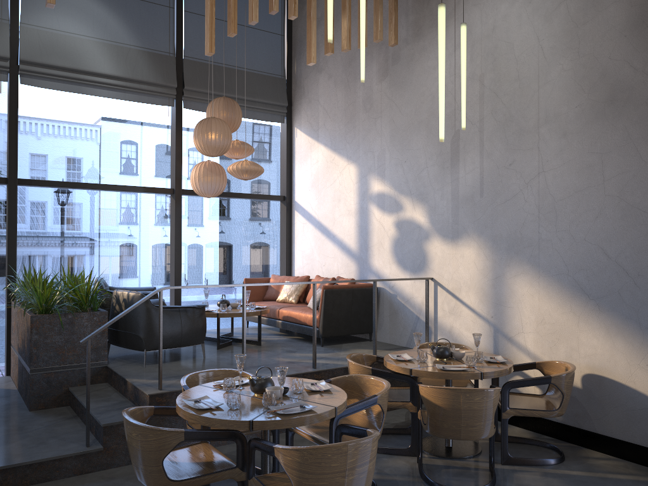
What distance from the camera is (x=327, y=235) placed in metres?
8.16

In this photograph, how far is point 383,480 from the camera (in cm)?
414

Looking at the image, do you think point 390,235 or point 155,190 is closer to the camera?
point 390,235

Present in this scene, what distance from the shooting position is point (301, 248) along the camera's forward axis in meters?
8.75

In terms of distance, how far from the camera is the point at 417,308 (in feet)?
21.7

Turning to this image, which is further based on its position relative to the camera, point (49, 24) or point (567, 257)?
point (49, 24)

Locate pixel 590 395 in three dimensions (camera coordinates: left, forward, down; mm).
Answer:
(-2294, 4827, 1315)

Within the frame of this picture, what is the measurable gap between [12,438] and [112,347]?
2176 millimetres

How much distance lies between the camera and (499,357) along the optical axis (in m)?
4.91

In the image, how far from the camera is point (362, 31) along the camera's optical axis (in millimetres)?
5093

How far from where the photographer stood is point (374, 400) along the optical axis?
379 cm

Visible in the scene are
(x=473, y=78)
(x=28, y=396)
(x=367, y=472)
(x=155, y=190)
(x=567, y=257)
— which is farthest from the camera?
(x=155, y=190)

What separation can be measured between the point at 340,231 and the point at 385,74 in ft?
7.18

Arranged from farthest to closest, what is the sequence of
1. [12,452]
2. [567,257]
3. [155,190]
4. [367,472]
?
[155,190], [567,257], [12,452], [367,472]

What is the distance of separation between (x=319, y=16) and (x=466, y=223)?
4.30 m

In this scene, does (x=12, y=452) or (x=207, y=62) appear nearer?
(x=12, y=452)

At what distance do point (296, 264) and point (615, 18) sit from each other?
554cm

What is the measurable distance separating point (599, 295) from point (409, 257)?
2.38m

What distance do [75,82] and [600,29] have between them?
6.10 metres

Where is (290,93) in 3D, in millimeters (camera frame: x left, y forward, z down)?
(534, 9028, -2408)

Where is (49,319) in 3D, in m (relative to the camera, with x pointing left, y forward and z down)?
(2.63, 5.37, 0.73)

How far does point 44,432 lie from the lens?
184 inches

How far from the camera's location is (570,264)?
499 centimetres
